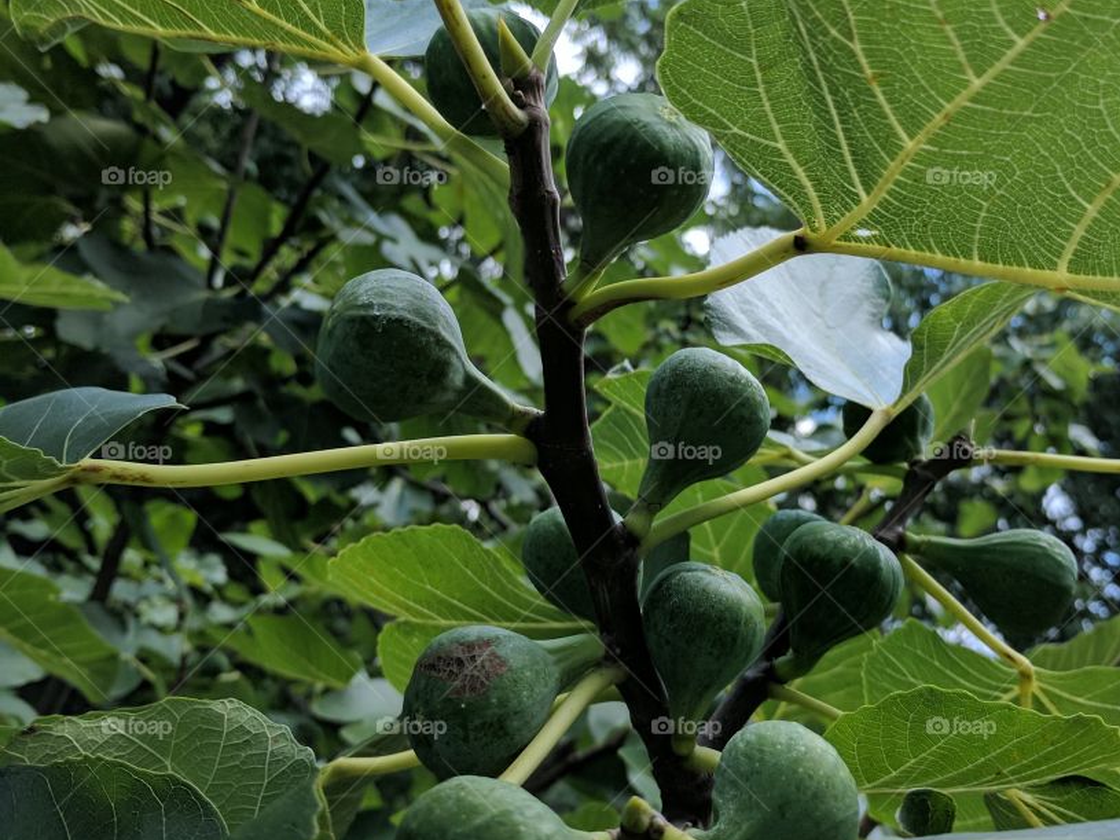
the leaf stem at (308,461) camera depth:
33.1 cm.
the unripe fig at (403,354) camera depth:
34.3 cm.
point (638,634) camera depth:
35.0 cm.
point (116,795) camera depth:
32.1 cm.
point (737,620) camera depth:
34.3 cm.
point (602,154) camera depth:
34.1 cm.
